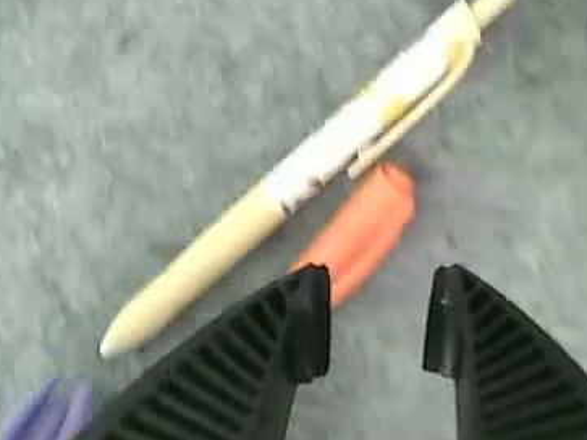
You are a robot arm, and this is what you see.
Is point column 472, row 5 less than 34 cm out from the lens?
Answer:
yes
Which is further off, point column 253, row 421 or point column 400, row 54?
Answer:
Of point column 253, row 421 and point column 400, row 54, the one farther from the camera is point column 400, row 54.
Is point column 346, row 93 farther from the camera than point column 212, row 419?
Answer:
yes
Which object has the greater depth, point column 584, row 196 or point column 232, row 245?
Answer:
Of point column 584, row 196 and point column 232, row 245, the one sitting further away is point column 232, row 245.
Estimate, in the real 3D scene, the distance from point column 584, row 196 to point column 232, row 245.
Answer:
Between point column 584, row 196 and point column 232, row 245, the distance is 9.3 cm.
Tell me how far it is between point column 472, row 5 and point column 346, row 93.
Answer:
Going straight from point column 472, row 5 to point column 346, row 93 covers 3.9 cm.
